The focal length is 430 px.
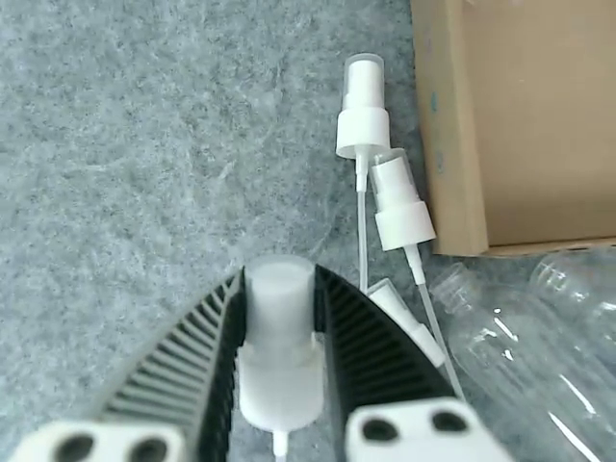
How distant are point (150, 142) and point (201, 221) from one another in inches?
1.66

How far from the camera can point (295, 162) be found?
18.9cm

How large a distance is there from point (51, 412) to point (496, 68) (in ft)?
0.82

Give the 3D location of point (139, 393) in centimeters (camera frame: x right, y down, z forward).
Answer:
(-3.3, 3.1, 8.5)

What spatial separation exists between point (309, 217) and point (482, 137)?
0.08 m

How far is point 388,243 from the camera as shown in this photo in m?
0.18

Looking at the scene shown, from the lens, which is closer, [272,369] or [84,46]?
[272,369]

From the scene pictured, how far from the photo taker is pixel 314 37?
7.50 inches

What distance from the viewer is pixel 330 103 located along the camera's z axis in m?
0.19

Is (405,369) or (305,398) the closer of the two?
(405,369)

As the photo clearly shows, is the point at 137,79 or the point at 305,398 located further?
the point at 137,79

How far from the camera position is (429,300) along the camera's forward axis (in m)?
0.19

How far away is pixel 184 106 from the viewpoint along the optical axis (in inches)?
7.58

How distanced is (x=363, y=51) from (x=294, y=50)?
0.03 m

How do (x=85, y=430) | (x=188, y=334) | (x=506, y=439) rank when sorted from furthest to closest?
(x=506, y=439) → (x=188, y=334) → (x=85, y=430)

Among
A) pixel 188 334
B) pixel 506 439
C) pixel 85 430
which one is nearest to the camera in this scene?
pixel 85 430

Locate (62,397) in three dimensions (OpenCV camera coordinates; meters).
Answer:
(-0.109, 0.072, 0.193)

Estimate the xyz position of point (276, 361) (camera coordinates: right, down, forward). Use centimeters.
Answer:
(-0.9, 3.7, 12.8)

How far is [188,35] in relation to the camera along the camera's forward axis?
0.19 m

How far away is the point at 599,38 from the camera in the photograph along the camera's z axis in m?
0.19

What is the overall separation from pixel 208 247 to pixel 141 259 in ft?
0.10

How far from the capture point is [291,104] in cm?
19.0

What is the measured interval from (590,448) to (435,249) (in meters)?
0.10
